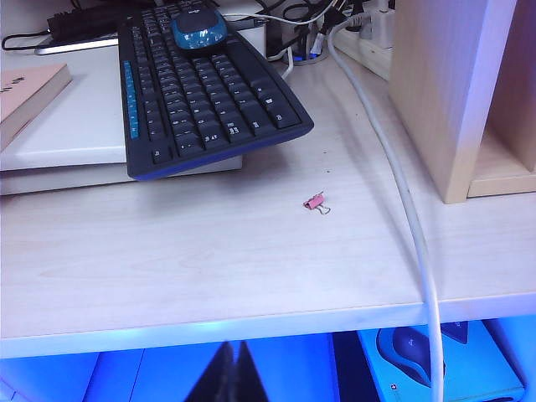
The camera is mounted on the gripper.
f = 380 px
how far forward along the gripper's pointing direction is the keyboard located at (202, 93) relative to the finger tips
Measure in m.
Around 0.275 metres to go.

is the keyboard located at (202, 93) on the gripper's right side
No.

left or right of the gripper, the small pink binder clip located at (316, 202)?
My answer: right.

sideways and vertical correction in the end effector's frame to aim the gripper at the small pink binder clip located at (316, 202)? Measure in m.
It's 0.041 metres to the right and 0.090 metres down.

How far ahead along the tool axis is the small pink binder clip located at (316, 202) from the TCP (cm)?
21.4 centimetres from the fingertips.

